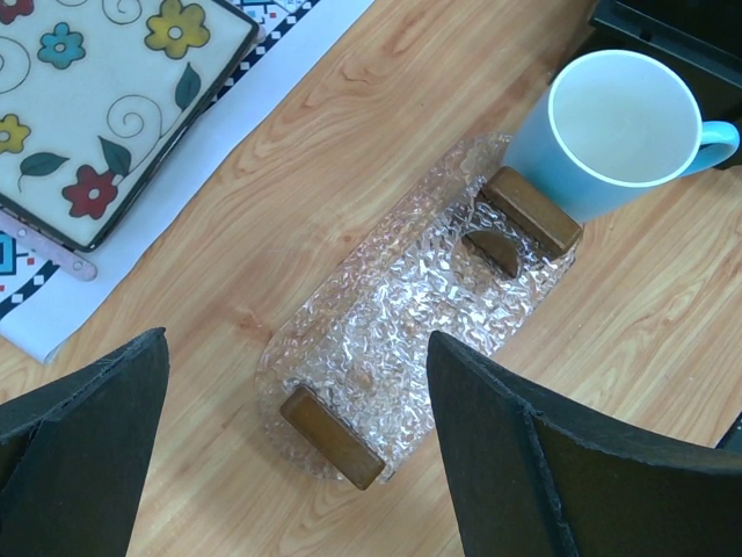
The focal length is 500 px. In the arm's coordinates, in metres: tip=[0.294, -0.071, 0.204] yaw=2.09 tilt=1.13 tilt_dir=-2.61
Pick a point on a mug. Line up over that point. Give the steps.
Mug: at (615, 136)
Spot straight below the gripper: (302, 372)
Gap right in the picture ≈ 0.194 m
Gap up in the picture ≈ 0.146 m
Picture right, in the arm's axes = (cos(yaw), sin(yaw)) = (cos(2.09), sin(2.09)) = (-0.496, 0.868)
Picture up, in the arm's axes = (-sin(yaw), cos(yaw)) = (-0.868, -0.496)
Move = gap right × picture right + gap up × picture up = 0.194 × (-0.496, 0.868) + 0.146 × (-0.868, -0.496) = (-0.223, 0.096) m
Goal = tip + move = (0.294, -0.071) + (-0.223, 0.096) = (0.071, 0.025) m
Distance to move = √((-0.223)² + 0.096²) = 0.243 m
Lined up already (within 0.02 m)? 0.243 ≥ 0.02, so no
